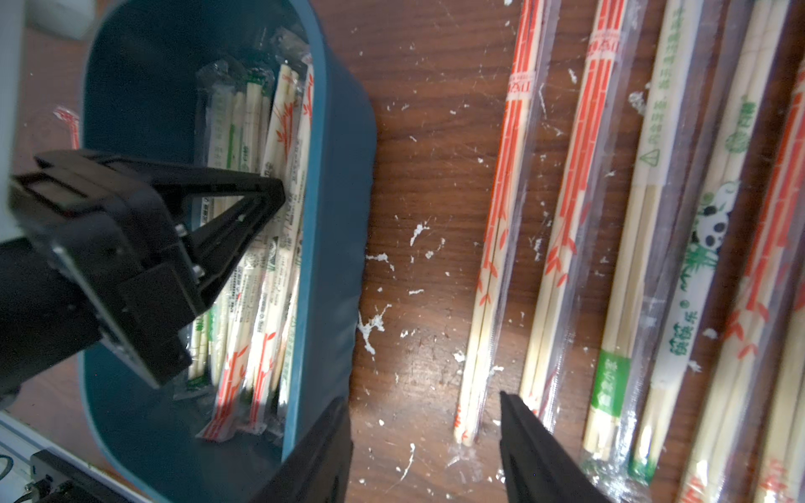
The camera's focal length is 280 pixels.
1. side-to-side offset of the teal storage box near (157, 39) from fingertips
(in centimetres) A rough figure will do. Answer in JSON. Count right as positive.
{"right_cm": -16}
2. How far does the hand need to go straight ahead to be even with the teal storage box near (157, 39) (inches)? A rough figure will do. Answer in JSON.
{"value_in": 5}
